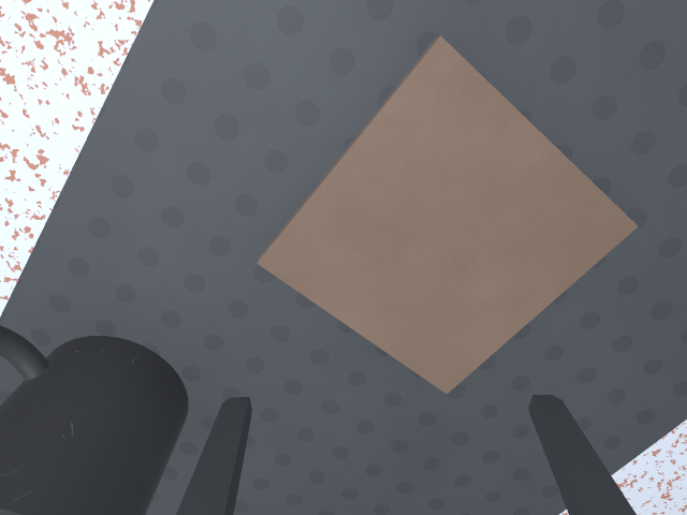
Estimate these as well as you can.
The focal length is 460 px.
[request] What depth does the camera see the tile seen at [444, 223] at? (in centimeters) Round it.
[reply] 17 cm.
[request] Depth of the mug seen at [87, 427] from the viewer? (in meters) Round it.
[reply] 0.16 m.
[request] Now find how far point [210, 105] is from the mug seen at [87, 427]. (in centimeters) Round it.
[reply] 12 cm.
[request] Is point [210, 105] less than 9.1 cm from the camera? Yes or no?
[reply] No.
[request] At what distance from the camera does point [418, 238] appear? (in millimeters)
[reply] 177 mm.
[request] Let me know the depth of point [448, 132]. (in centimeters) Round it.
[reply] 16 cm.
